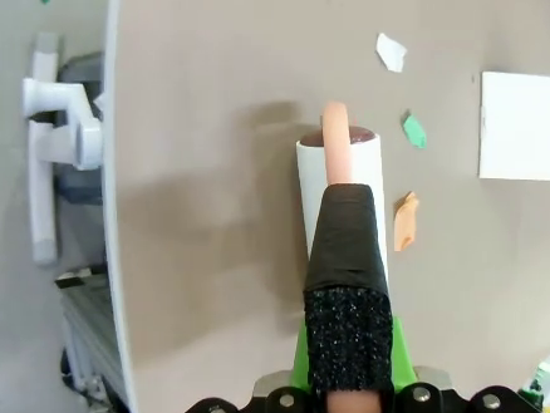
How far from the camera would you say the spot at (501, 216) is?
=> 17.7 in
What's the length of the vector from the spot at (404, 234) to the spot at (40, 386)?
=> 41.1 in
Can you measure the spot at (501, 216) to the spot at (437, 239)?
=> 5.3 in
